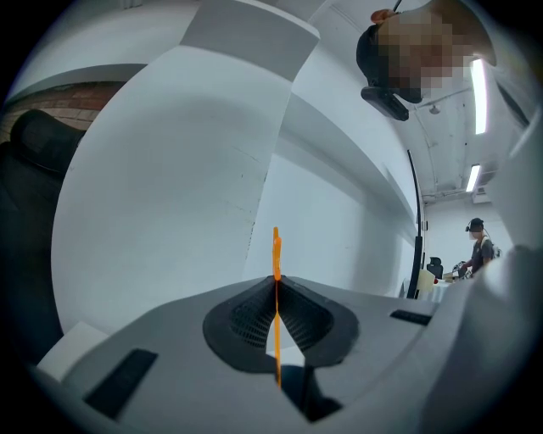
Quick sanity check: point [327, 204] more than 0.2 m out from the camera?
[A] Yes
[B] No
A
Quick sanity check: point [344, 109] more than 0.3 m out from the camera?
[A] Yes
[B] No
A
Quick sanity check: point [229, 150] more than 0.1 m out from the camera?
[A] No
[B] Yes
B
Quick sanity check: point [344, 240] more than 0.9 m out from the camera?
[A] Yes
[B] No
B
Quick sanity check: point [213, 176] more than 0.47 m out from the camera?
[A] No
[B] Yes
A
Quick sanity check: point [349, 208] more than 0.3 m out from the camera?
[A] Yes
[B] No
A
